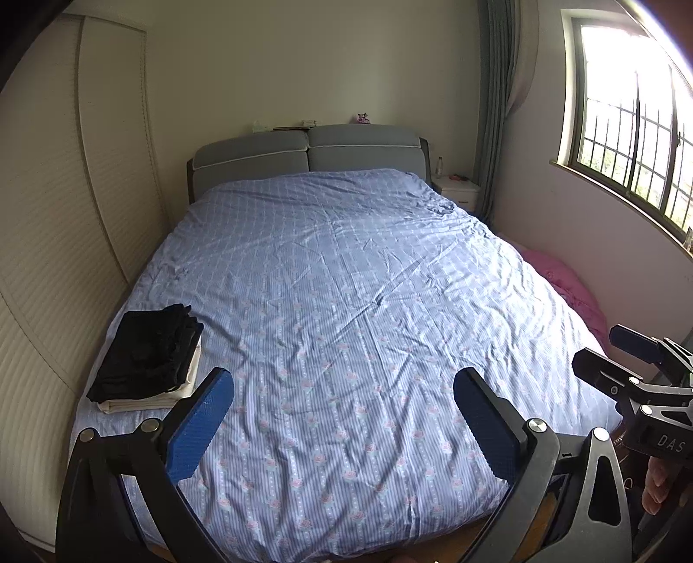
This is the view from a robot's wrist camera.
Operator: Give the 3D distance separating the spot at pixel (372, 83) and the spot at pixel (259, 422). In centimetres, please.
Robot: The distance is about 242.3 cm.
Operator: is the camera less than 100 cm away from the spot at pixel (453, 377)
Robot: yes
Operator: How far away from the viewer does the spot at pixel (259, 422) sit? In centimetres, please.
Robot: The spot at pixel (259, 422) sits about 52.4 cm away.
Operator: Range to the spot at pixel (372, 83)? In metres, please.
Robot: I'd say 1.723 m.
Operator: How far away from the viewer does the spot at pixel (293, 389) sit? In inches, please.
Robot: It's roughly 23.1 in from the lens.
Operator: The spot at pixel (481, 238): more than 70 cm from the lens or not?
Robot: yes
